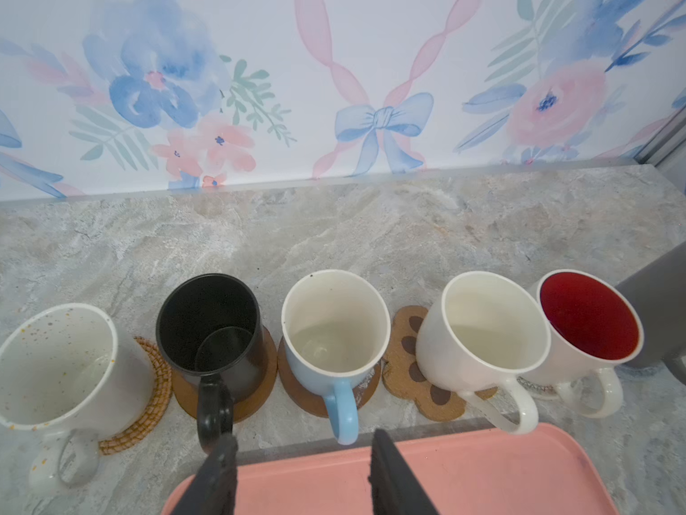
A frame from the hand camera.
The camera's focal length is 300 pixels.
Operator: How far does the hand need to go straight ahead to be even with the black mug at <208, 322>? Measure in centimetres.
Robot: 18.3 cm more.
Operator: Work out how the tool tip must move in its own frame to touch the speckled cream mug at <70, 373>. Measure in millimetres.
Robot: Using the gripper's own axes, the move from the fingertips to the speckled cream mug at <70, 373> is 221 mm to the left, 123 mm down and 157 mm forward.
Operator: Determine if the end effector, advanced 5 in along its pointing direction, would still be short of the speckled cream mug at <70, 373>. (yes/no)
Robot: yes
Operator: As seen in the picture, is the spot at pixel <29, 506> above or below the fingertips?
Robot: The spot at pixel <29, 506> appears below the fingertips in the picture.
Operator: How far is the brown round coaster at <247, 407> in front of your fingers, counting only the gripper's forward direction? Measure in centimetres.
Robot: 14.4 cm in the pointing direction.
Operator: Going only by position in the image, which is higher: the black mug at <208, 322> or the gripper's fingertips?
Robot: The black mug at <208, 322> is higher in the image.
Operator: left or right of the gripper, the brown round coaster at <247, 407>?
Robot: Should be left.
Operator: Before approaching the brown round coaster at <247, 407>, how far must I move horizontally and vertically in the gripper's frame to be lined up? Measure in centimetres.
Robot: It's 5.1 cm to the left and 15.1 cm down.
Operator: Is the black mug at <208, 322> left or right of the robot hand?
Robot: Pretty sure it's left.
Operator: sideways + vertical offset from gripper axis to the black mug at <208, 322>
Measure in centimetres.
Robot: In the gripper frame, pointing the fingers straight at the black mug at <208, 322> calls for a shift of 9.0 cm to the left and 8.6 cm down.
